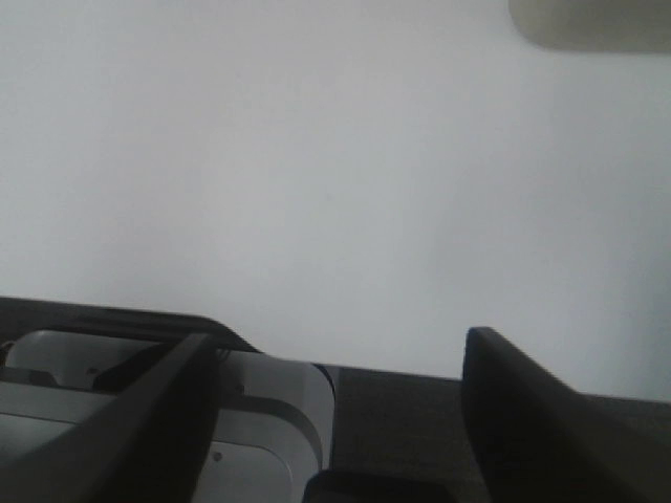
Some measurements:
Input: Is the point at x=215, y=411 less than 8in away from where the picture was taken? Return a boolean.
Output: true
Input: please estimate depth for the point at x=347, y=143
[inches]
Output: 13.7in or so.
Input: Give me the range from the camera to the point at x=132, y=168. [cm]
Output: 36.3cm.
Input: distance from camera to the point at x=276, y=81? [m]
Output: Depth: 0.349m.
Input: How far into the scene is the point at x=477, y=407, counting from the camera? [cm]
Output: 11.1cm.
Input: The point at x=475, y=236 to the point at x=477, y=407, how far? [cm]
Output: I'd say 24.4cm.
